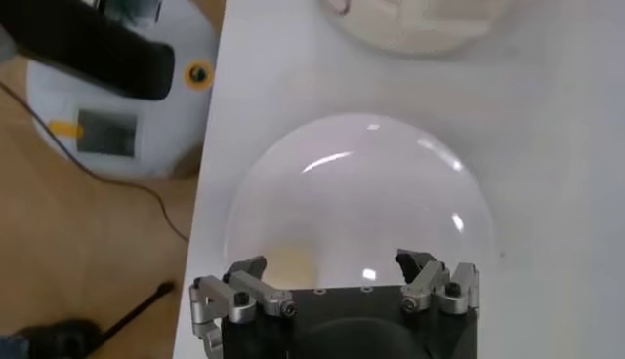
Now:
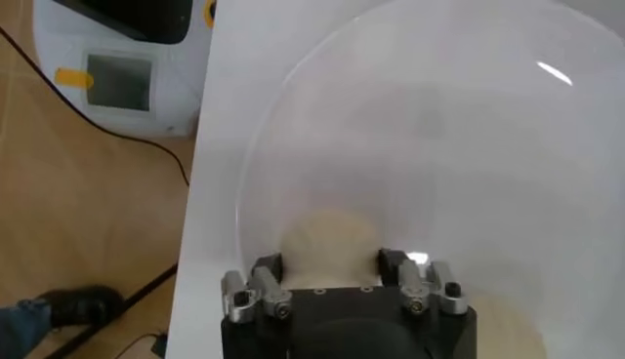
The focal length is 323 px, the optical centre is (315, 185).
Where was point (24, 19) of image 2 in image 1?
[11, 72]
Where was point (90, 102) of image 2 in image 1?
[79, 150]
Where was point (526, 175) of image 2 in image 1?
[402, 216]
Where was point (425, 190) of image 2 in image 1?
[342, 228]
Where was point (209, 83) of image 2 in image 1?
[205, 164]
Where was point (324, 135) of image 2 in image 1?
[279, 196]
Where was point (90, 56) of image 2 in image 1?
[80, 110]
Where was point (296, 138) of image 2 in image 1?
[261, 199]
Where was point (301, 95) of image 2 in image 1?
[264, 173]
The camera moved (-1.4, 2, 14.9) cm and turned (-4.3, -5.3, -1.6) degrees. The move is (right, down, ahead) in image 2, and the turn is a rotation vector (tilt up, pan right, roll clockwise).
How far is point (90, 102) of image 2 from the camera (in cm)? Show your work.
In image 1: (79, 150)
Lens distortion: small
Corrected for the turn = (79, 150) rotated by (4.3, 5.3, 1.6) degrees = (121, 122)
Disparity in x = 121 - 90 = 31 px
Pixels from centre = 121 - 315 = -194 px
Depth = (focal length * move right - pixels from centre * move ahead) / disparity = (323 * (-1.4) - (-194) * 14.9) / 31 = (-452.2 - (-2890.6)) / 31 = 2438.4 / 31 = 78.7 cm
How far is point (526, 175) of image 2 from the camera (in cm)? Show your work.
In image 1: (402, 216)
Lens distortion: small
Corrected for the turn = (402, 216) rotated by (4.3, 5.3, 1.6) degrees = (434, 195)
Disparity in x = 434 - 526 = -92 px
Pixels from centre = 434 - 315 = 119 px
Depth = (focal length * move right - pixels from centre * move ahead) / disparity = (323 * (-1.4) - 119 * 14.9) / (-92) = (-452.2 - 1773.1) / (-92) = -2225.3 / (-92) = 24.2 cm
